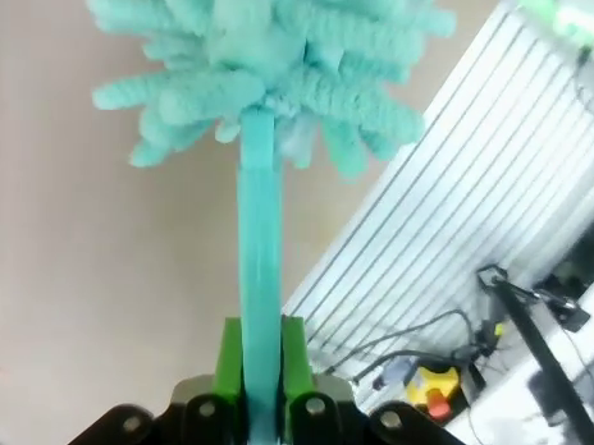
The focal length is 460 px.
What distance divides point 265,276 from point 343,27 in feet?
0.187

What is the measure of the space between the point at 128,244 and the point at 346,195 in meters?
0.212

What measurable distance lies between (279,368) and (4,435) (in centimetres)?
73.1

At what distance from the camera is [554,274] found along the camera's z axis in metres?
0.764

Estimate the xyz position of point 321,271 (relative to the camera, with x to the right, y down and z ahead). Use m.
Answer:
(0.037, 0.072, 0.682)

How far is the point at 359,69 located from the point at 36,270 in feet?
1.429

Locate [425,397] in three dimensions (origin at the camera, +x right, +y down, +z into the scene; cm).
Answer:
(24.8, 32.8, 81.6)

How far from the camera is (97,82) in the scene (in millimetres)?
333

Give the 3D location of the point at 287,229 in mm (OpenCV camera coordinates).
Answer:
(-9, 7, 444)

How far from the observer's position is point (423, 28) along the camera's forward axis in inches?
4.00

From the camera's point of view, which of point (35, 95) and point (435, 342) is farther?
point (435, 342)

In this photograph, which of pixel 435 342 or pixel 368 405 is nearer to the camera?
pixel 435 342

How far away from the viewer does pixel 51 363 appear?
1.653ft

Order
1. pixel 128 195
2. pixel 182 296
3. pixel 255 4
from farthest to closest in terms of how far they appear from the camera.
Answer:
pixel 182 296, pixel 128 195, pixel 255 4

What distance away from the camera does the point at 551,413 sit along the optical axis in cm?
73.0

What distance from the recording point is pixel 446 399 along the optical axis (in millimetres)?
797

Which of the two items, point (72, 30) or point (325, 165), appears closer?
point (72, 30)

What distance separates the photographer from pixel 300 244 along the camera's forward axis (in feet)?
1.504

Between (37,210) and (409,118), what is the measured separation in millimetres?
389

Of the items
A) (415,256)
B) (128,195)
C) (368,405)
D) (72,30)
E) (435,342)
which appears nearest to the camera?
(72,30)

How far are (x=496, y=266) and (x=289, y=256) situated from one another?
0.435 meters

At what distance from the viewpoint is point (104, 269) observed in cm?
43.6

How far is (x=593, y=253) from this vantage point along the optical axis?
698 mm
